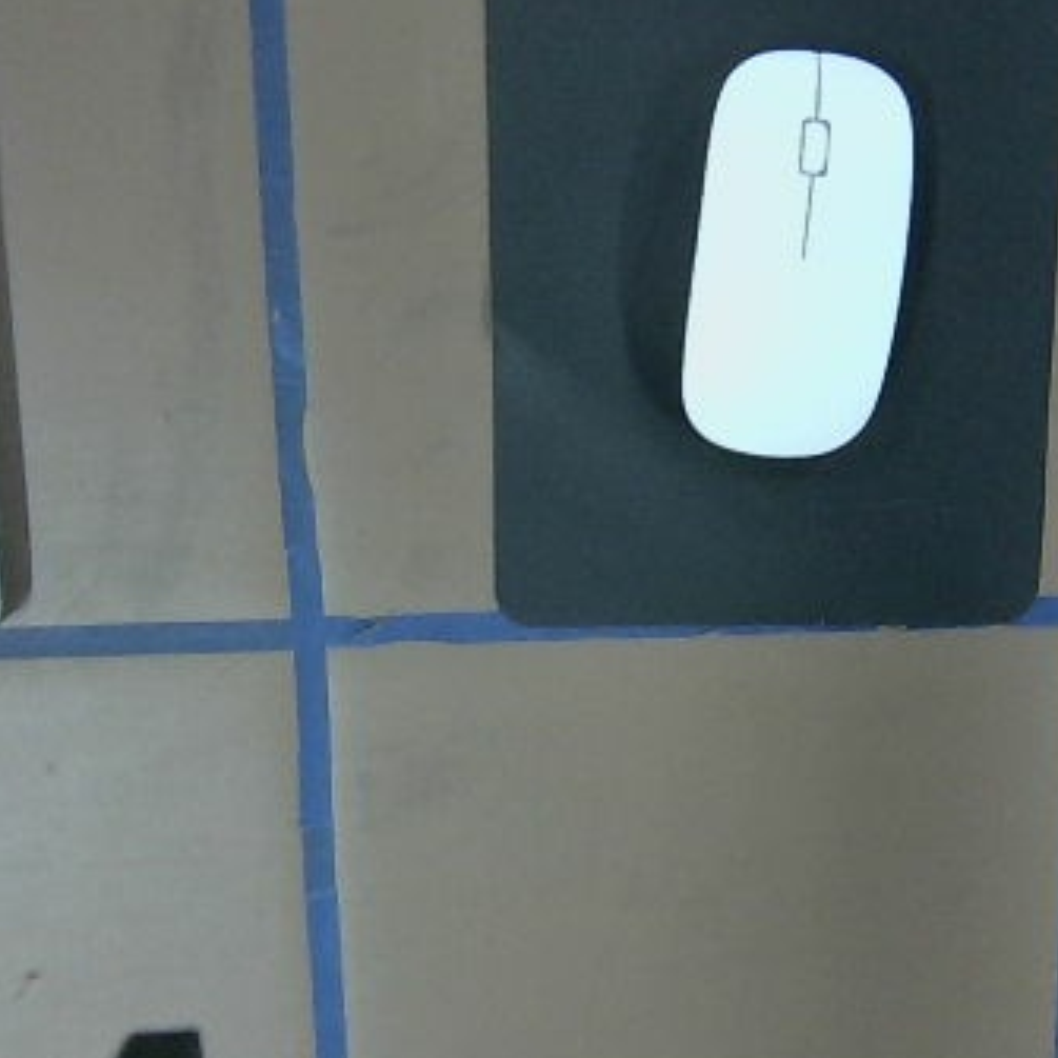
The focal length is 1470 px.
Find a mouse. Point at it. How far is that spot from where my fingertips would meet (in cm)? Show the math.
Where the fingertips would meet: pixel (641, 1053), depth: about 16.0 cm
Mouse: pixel (803, 216), depth: about 40.1 cm
Ahead = object depth - fingertip depth = 40.1 - 16.0 = 24.1 cm
Right of the fingertips: about 6.2 cm
Down from the fingertips: about -14.2 cm
Distance = sqrt(ahead^2 + right^2 + down^2) = sqrt(24.1^2 + 6.2^2 + (-14.2)^2) = 28.7 cm
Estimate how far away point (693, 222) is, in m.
0.42
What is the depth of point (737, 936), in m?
0.47
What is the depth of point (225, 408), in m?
0.43
